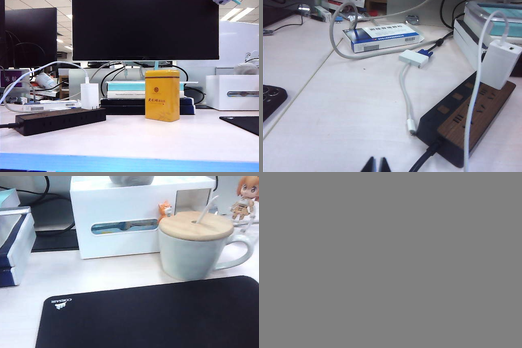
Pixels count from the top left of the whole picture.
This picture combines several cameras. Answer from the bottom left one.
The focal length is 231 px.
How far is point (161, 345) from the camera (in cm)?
25.8
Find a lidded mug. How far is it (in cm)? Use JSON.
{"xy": [195, 246], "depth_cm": 30.9}
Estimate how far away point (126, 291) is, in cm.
34.1
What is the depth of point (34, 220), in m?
0.56
